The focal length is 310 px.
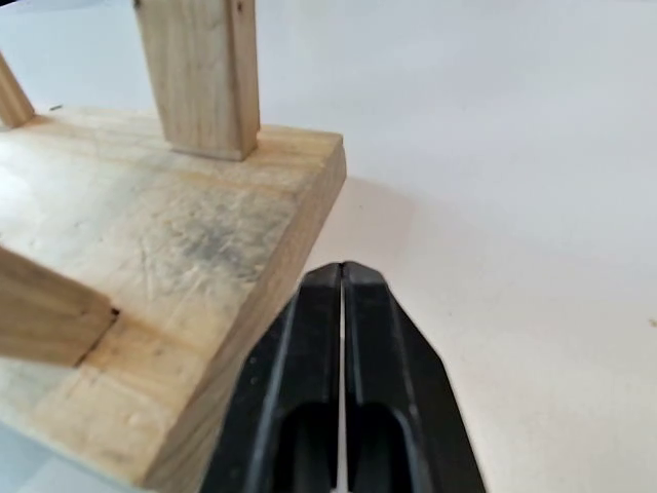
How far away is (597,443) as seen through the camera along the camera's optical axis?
0.285 ft

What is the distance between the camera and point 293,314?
0.075 metres

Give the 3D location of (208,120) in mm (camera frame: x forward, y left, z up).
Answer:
(125, 50, 57)

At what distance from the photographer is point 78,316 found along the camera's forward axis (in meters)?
0.075

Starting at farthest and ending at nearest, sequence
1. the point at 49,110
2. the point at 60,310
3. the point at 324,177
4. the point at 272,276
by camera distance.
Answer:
the point at 49,110 → the point at 324,177 → the point at 272,276 → the point at 60,310

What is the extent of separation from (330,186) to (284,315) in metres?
0.082

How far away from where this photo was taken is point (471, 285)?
0.389 feet

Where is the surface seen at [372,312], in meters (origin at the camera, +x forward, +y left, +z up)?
(0.071, -0.009, -0.012)

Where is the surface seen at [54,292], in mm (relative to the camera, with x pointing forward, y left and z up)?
(68, 61, -7)

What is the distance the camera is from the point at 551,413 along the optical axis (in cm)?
9.3

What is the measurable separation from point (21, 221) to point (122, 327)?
0.073 meters

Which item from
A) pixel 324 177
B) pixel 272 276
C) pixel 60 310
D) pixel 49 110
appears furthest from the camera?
pixel 49 110

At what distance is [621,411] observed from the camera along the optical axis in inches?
3.60

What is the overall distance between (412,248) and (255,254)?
6.7 centimetres

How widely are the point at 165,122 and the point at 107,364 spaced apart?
0.100 meters

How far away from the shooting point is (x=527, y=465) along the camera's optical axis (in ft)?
0.277

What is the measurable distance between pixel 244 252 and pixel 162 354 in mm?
37

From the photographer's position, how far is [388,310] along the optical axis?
0.235 ft

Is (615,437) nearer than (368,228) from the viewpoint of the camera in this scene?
Yes

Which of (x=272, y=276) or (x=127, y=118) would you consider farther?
(x=127, y=118)

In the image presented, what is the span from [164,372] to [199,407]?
12mm

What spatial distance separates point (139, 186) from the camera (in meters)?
0.122

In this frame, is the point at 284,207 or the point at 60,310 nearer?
the point at 60,310
